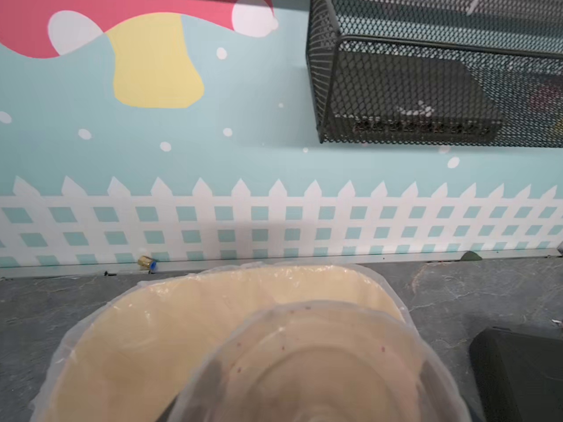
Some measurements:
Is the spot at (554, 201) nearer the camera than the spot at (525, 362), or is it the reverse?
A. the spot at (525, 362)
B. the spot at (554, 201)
A

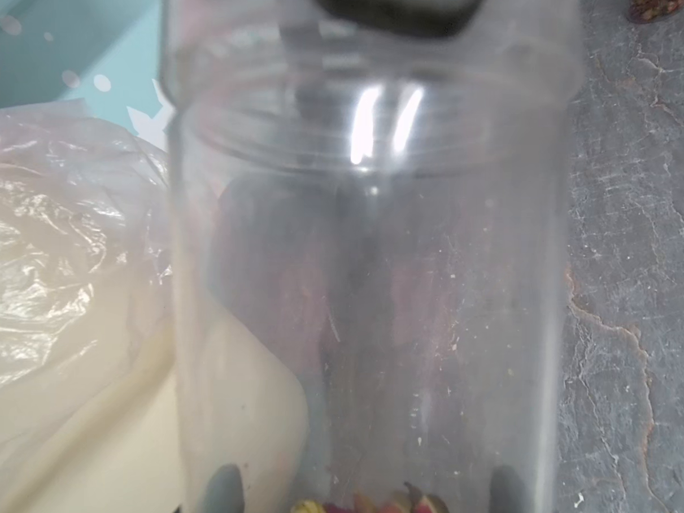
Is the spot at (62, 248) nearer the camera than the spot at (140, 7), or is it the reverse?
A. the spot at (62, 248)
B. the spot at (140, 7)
A

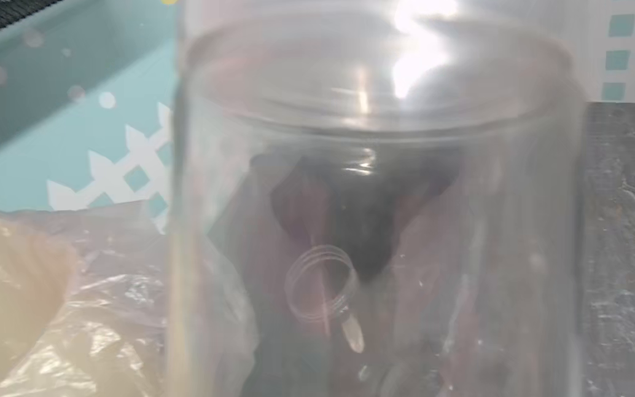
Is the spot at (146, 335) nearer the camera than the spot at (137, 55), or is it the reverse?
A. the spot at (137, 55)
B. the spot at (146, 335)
B

